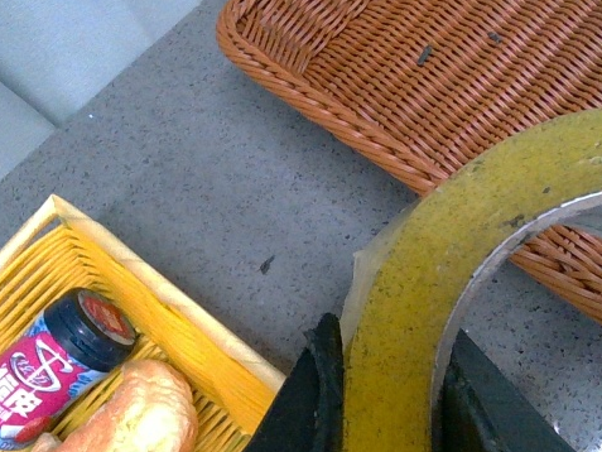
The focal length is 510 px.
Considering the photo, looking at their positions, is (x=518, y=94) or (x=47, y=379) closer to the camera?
(x=47, y=379)

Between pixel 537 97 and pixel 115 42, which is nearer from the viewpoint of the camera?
pixel 537 97

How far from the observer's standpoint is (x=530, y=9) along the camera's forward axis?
0.317 metres

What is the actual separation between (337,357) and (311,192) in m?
0.238

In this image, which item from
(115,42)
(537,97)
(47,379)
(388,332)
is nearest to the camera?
(388,332)

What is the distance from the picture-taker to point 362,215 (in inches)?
11.85

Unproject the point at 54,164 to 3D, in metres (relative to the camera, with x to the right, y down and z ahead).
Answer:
(-0.181, -0.045, 0.385)

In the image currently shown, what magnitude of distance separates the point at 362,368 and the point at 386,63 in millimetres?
283

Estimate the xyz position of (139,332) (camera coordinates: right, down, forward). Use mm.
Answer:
(-92, 61, 293)

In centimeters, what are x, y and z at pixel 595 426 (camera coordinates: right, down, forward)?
(14.0, 9.5, 22.6)

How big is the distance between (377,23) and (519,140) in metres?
0.290

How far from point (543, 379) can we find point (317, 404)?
8.34 inches

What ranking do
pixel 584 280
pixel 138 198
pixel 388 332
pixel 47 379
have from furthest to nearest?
pixel 138 198
pixel 47 379
pixel 584 280
pixel 388 332

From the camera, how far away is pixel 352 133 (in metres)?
0.247

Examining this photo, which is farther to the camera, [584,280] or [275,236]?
[275,236]

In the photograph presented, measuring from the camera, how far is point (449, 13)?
1.094 ft

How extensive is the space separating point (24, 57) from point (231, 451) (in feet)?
0.976

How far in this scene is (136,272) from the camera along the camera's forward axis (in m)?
0.248

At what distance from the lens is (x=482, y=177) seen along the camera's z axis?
8.3 centimetres

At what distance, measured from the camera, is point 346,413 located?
3.13 inches

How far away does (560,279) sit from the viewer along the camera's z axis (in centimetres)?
19.3

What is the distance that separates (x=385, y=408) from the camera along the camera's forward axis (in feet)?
0.259

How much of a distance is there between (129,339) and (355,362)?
22.3 centimetres
